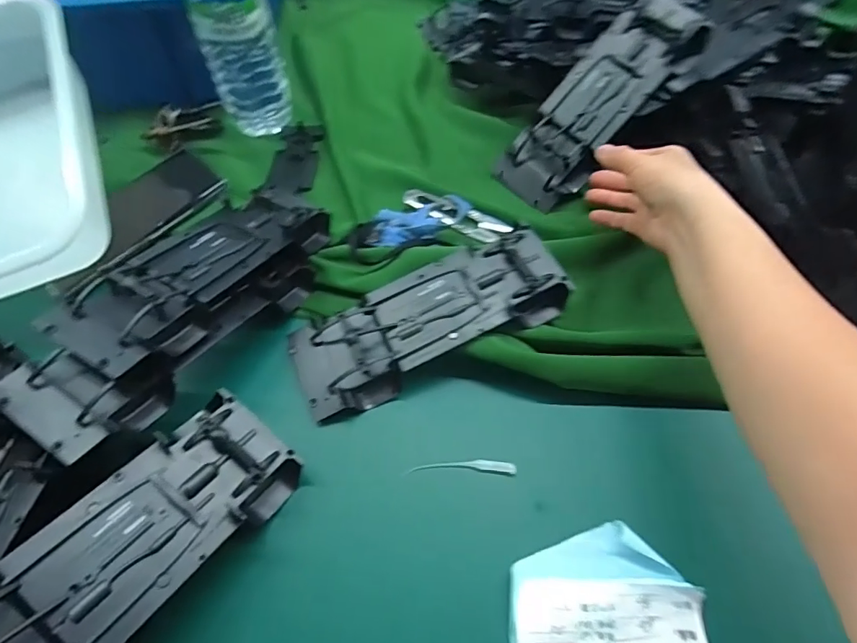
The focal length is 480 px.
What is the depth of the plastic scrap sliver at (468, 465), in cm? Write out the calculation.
Edges: (409, 469), (517, 472)
Physical size ≈ 6.8 cm
Size in pixels = √((517 - 409)² + (472 - 469)²) = 108 px
Distance from the camera = focal length × physical size / size in pixels = 480 × 6.8 / 108 = 30.2 cm
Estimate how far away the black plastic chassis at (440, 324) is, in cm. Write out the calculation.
Edges: (302, 387), (557, 261)
Physical size ≈ 19.9 cm
Size in pixels = √((557 - 302)² + (387 - 261)²) = 284 px
Distance from the camera = focal length × physical size / size in pixels = 480 × 19.9 / 284 = 33.6 cm
